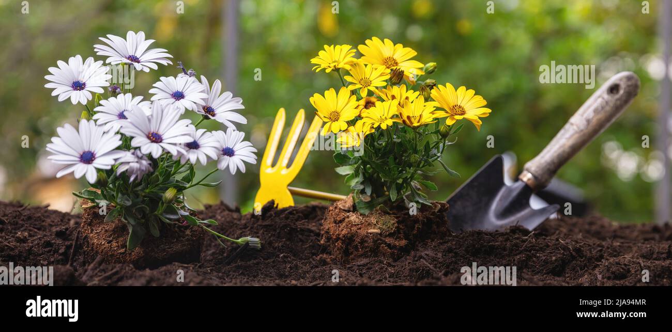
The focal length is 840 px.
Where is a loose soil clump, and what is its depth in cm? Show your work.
Pixel: (380, 231)
Endpoints: (322, 236), (447, 224)
Span in the image = √((447 - 322)² + (236 - 224)²) = 126 px
True span ≈ 11.8 cm
Depth = focal length · true span / span in the image = 840 · 11.8 / 126 = 78.7 cm
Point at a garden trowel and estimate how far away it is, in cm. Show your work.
Pixel: (540, 170)
Endpoints: (454, 231), (638, 81)
Span in the image = √((638 - 454)² + (231 - 81)²) = 237 px
True span ≈ 26.8 cm
Depth = focal length · true span / span in the image = 840 · 26.8 / 237 = 95.0 cm
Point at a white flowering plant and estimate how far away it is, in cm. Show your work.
Pixel: (145, 138)
Endpoints: (69, 60), (252, 247)
Span in the image = √((252 - 69)² + (247 - 60)²) = 262 px
True span ≈ 22.7 cm
Depth = focal length · true span / span in the image = 840 · 22.7 / 262 = 72.8 cm
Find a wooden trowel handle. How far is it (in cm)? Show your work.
Pixel: (581, 128)
Endpoints: (528, 184), (635, 74)
Span in the image = √((635 - 528)² + (184 - 74)²) = 153 px
True span ≈ 16.6 cm
Depth = focal length · true span / span in the image = 840 · 16.6 / 153 = 91.1 cm
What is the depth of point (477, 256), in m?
0.773
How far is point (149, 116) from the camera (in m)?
0.710
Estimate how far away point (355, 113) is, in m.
0.753
